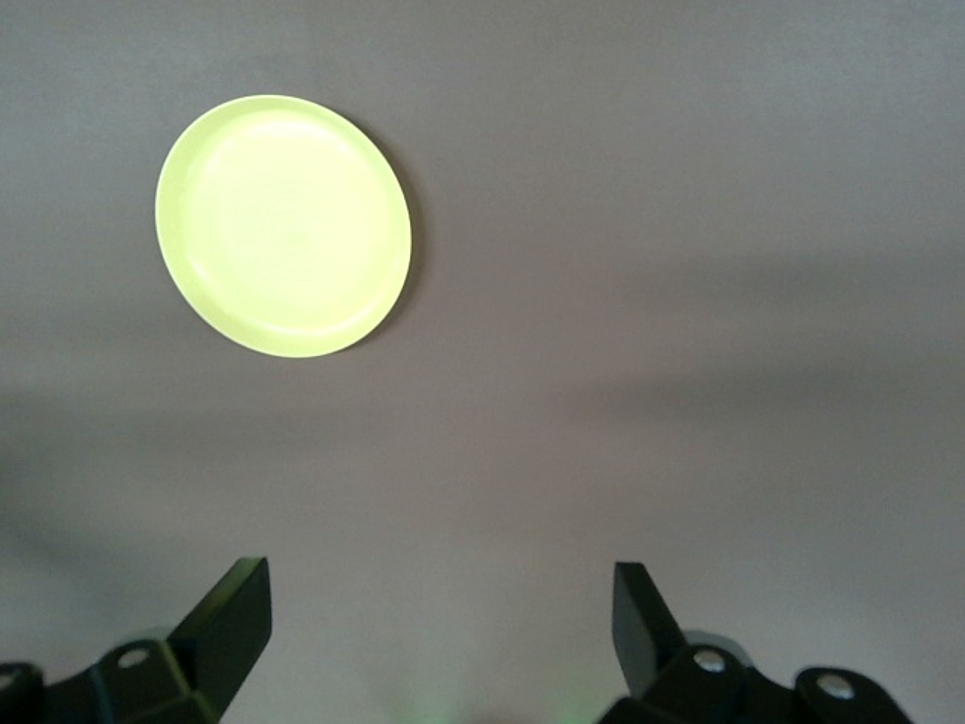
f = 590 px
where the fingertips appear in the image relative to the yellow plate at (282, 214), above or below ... below
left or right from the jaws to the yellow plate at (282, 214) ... left
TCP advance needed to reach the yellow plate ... 11.2 in
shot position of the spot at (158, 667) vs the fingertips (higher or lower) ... lower
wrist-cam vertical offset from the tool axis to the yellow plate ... up: 5.4 in
